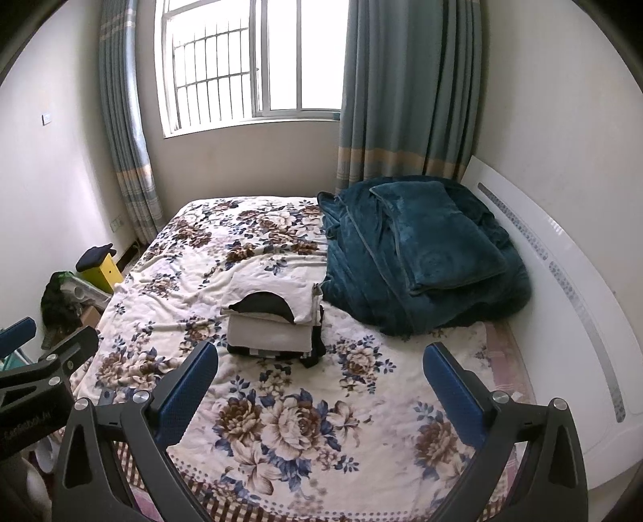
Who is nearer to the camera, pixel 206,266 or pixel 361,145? Pixel 206,266.
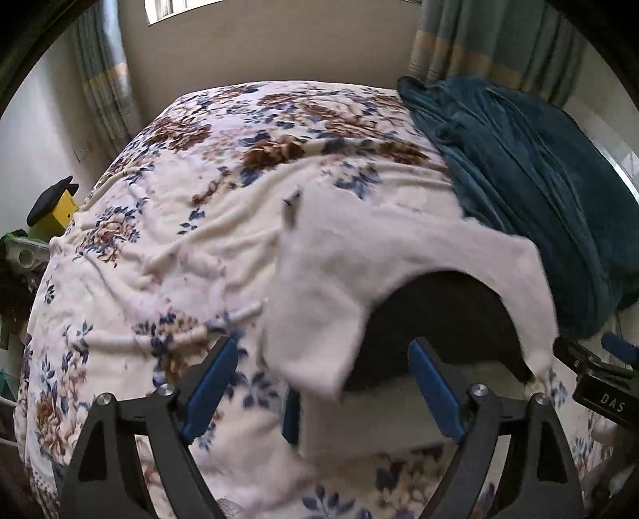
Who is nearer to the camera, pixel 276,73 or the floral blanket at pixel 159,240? The floral blanket at pixel 159,240.
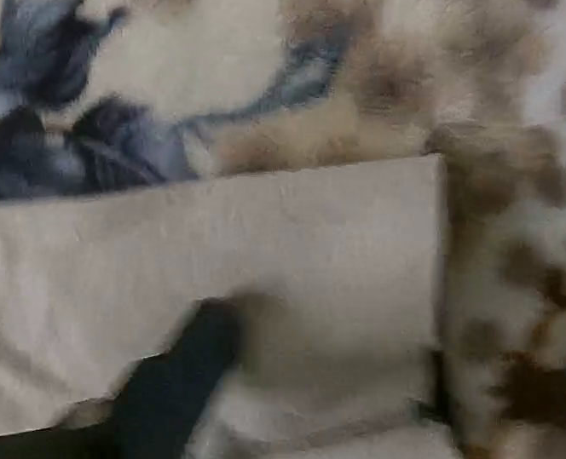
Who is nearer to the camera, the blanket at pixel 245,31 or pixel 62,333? The blanket at pixel 245,31.
